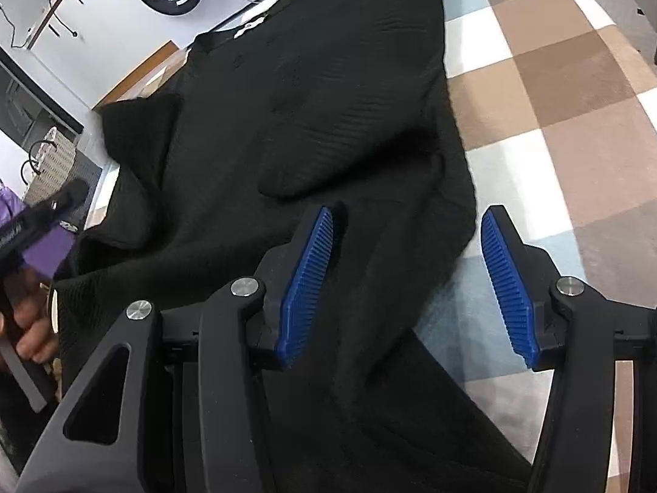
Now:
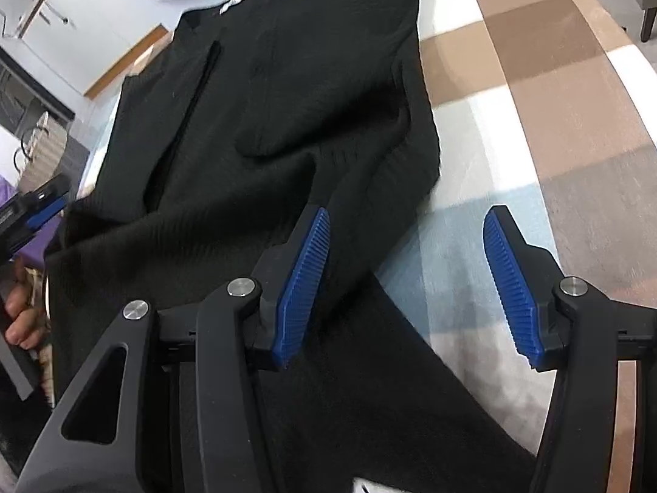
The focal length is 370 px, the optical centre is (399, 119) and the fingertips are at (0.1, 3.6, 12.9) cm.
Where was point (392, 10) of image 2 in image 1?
[420, 47]
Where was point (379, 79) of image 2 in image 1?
[410, 123]
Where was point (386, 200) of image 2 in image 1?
[421, 251]
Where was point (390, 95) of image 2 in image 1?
[422, 141]
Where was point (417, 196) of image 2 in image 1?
[455, 248]
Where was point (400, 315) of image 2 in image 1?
[436, 364]
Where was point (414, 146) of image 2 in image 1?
[450, 196]
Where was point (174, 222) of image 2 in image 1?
[195, 260]
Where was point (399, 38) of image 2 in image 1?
[428, 79]
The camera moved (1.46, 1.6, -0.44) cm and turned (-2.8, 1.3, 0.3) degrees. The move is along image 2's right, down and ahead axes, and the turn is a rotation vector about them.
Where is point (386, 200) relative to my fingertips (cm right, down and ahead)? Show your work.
Same point in image 1: (421, 251)
Lens distortion: too large to triangulate
Depth by eye ≈ 19.4 cm
Right of the camera = (x − centre x) × depth ÷ focal length = (386 − 399) × 19.4 ÷ 370 = -0.7 cm
Down from the camera = (y − centre y) × depth ÷ focal length = (200 − 119) × 19.4 ÷ 370 = 4.2 cm
From the fingertips = (right, down, depth) − fingertips = (-0.7, 4.2, 19.4) − (0.1, 3.6, 12.9) = (-0.8, 0.6, 6.5) cm
Between the fingers? no
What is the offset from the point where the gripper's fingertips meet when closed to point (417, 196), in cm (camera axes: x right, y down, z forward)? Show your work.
Same point in image 1: (455, 248)
Lens distortion: too large to triangulate
Depth by eye ≈ 19.6 cm
Right of the camera = (x − centre x) × depth ÷ focal length = (417 − 399) × 19.6 ÷ 370 = 1.0 cm
Down from the camera = (y − centre y) × depth ÷ focal length = (196 − 119) × 19.6 ÷ 370 = 4.1 cm
From the fingertips = (right, down, depth) − fingertips = (1.0, 4.1, 19.6) − (0.1, 3.6, 12.9) = (0.9, 0.5, 6.7) cm
Between the fingers? no
